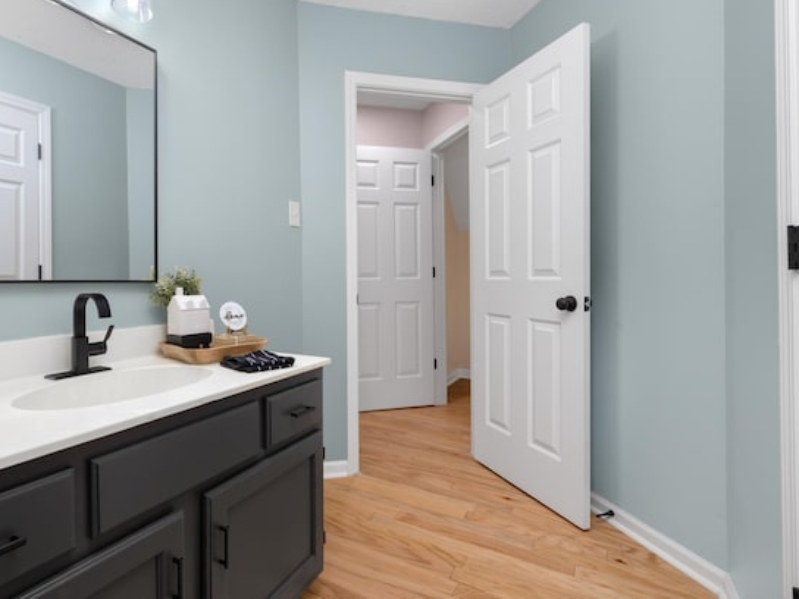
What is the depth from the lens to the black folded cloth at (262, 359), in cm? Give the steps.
Edge pixels: (223, 367), (292, 356)
Real span parallel to the image plane ≈ 20.0 cm
Span in the image = √((292 − 223)² + (367 − 356)²) = 70 px
Focal length ≈ 450 px
Depth = focal length × real span ÷ span in the image = 450 × 20.0 ÷ 70 = 128.6 cm
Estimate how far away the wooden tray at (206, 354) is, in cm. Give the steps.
Edge pixels: (159, 354), (266, 340)
Real span parallel to the image plane ≈ 34.5 cm
Span in the image = √((266 − 159)² + (354 − 340)²) = 108 px
Depth = focal length × real span ÷ span in the image = 450 × 34.5 ÷ 108 = 143.8 cm
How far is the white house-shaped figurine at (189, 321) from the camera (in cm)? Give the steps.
Edge pixels: (181, 287), (181, 347)
Real span parallel to the image plane ≈ 19.4 cm
Span in the image = 347 − 287 = 60 px
Depth = focal length × real span ÷ span in the image = 450 × 19.4 ÷ 60 = 145.5 cm
